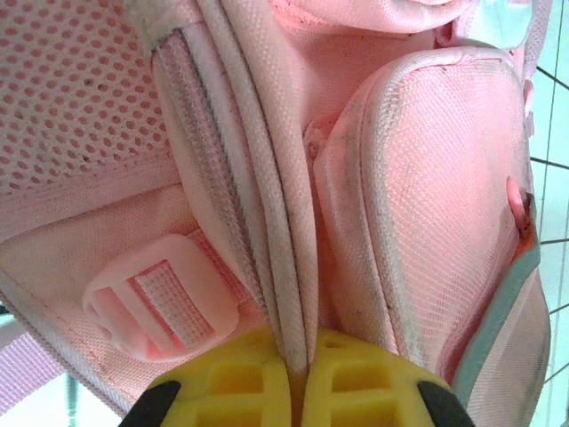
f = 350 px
From the lens, the spot at <380, 221> is about 80 mm away.
A string stretched from the pink strap buckle near <164, 298> to the spot at <167, 50> would measure 61 mm.
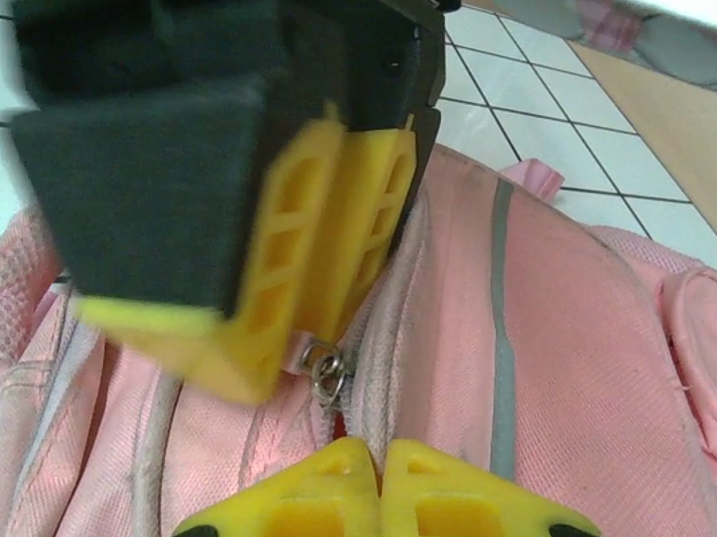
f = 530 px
From the lens, the metal zip slider near <330, 374> is about 115 mm away.
A string stretched from the metal zip slider near <330, 374> to the spot at <464, 473> would measure 46 mm.
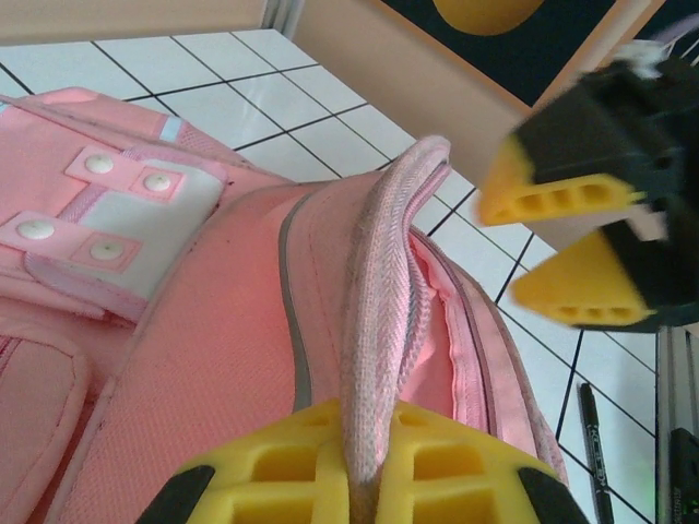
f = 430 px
From the lens, the student bag near <208, 360> is about 184 mm away.
A string stretched from the spot at <16, 166> to the student bag near <208, 360> would measure 169 mm.
